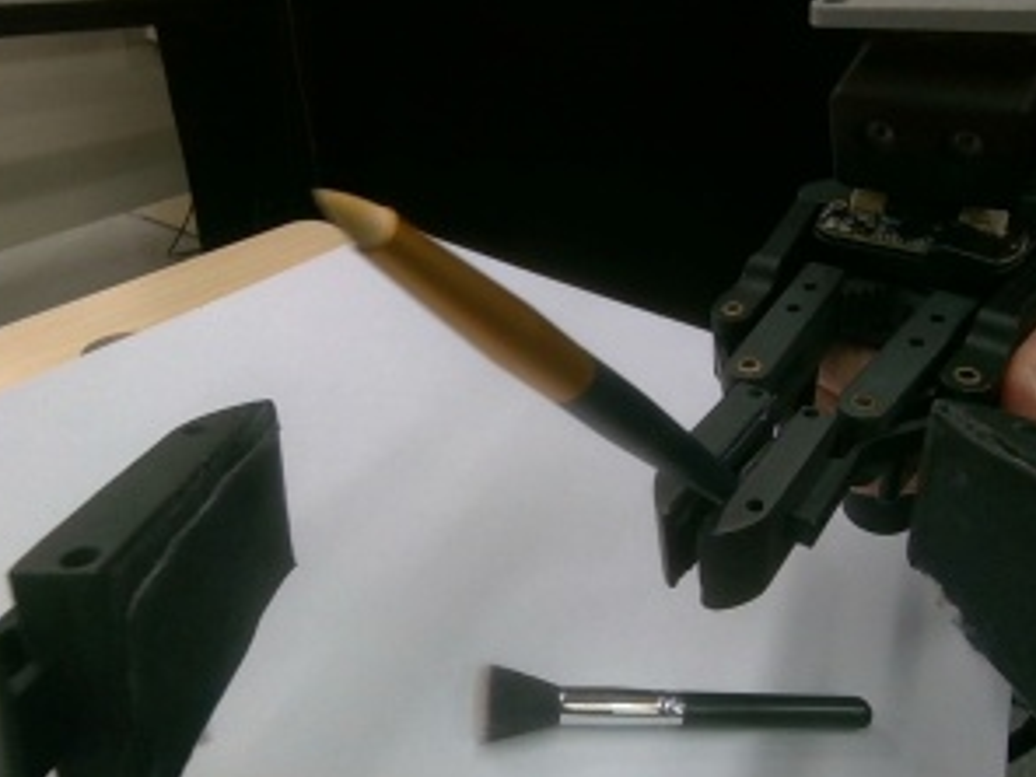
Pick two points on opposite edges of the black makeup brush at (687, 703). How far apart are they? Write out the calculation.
True span ≈ 14.3 cm
Opposite edges: (484, 703), (866, 703)
Span in pixels = 866 - 484 = 382 px
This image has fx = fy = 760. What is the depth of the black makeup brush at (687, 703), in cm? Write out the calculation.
Distance = focal length × true span / span in pixels = 760 × 14.3 / 382 = 28.5 cm
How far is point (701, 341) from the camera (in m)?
0.529
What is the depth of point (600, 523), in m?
0.370
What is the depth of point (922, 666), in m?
0.314
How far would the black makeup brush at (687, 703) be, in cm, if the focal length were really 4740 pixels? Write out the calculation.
Distance = focal length × true span / span in pixels = 4740 × 14.3 / 382 = 177.4 cm
